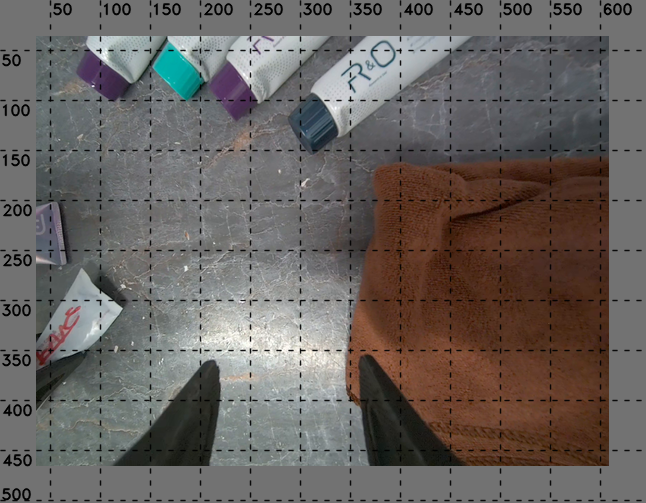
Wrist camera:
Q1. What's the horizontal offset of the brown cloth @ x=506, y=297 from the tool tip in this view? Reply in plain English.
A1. 114 mm to the right, roughly.

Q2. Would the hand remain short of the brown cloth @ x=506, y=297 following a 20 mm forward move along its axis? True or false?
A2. true

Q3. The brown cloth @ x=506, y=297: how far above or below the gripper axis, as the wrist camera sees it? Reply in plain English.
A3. You need 9 mm up.

